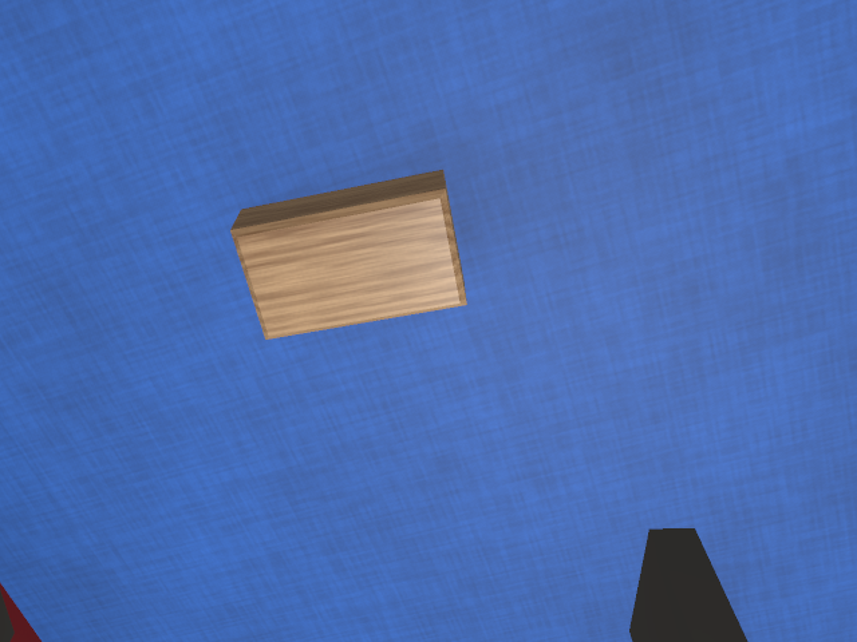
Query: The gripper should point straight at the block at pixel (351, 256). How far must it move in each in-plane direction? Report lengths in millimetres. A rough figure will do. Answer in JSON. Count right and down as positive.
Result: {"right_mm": 2, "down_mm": -9}
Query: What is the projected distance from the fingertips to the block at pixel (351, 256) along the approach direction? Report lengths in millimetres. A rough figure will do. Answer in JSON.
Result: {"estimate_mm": 86}
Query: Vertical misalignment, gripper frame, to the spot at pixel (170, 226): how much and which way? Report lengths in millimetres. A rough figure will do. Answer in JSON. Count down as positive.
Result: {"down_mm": -8}
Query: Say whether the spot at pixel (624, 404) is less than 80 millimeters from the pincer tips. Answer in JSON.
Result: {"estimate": false}
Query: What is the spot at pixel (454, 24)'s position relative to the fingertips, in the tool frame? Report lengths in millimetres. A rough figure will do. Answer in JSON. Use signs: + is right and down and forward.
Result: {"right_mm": 24, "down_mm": -55, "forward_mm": 102}
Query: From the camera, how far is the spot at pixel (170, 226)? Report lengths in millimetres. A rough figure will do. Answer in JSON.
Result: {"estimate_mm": 198}
